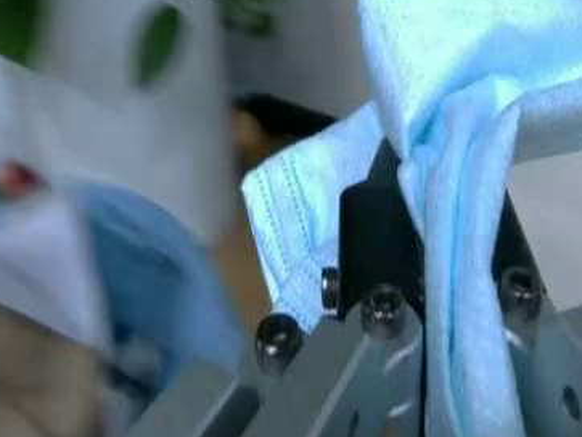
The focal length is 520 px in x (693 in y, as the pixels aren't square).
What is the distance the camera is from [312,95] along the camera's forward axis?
1193 mm

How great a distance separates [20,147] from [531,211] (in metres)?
1.110

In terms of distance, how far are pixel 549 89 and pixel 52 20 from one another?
2.515 ft

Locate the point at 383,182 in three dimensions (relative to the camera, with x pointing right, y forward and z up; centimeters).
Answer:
(2.3, 12.4, 0.7)

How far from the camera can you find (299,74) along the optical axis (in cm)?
119.9

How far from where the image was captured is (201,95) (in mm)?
900

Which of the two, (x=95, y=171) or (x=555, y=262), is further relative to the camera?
(x=95, y=171)

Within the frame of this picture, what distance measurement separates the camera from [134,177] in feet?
2.888

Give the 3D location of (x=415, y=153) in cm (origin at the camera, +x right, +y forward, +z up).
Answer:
(2.9, 11.8, 1.1)

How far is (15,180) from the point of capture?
3.773 ft

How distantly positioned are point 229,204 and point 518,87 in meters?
0.937

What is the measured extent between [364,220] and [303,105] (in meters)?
1.126

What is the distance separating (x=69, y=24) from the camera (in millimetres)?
754

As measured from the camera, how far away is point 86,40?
0.771 meters

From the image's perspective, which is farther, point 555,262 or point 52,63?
point 52,63

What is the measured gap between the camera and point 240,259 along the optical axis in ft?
3.171

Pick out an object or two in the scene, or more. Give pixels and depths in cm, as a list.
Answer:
- pale blue tissue [487, 95]: 11.2 cm
